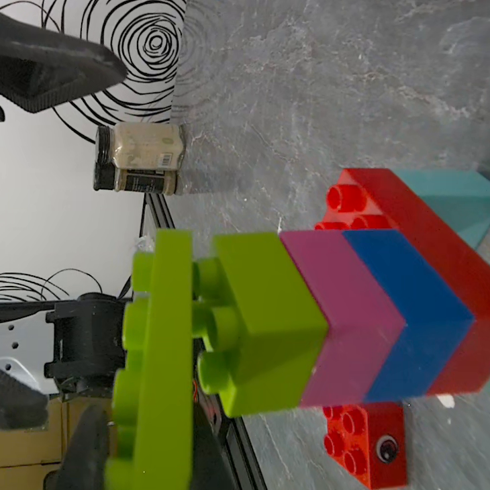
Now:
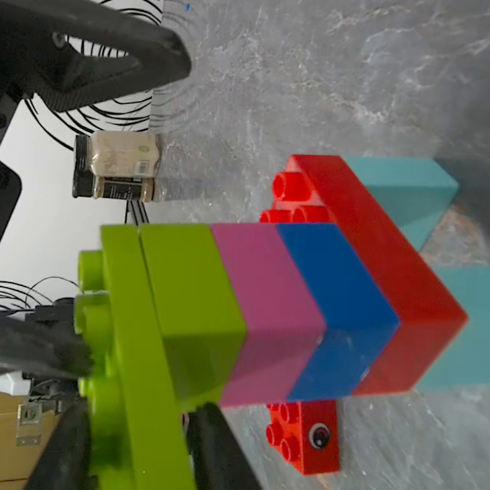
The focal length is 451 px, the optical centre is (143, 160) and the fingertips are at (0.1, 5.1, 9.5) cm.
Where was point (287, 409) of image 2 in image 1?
[350, 419]
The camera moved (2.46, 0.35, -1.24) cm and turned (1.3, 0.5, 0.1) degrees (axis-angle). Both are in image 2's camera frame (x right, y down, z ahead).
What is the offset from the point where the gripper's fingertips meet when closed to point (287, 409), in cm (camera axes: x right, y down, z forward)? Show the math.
Same point in image 1: (350, 419)
Lens distortion: small
With the camera's turn undone = (350, 419) rotated by (-1.3, -0.5, -0.1) degrees = (348, 431)
Shift in x = 348 - 287 = 61 px
Pixels from centre = 348 - 143 = 205 px
Depth = (focal length * move right - pixels from centre * move ahead) / shift = (451 * 2.46 - 205 * (-1.24)) / 61 = (1109.46 - (-254.2)) / 61 = 1363.66 / 61 = 22.4 cm
Right of the camera ~ 7.1 cm
Down from the camera ~ 11.6 cm
From the fingertips = (right, down, depth) - fingertips = (7.1, 11.6, 22.4) - (0.1, 5.1, 9.5) = (7.0, 6.5, 12.9) cm
Would closing now pinch that exact spot? no
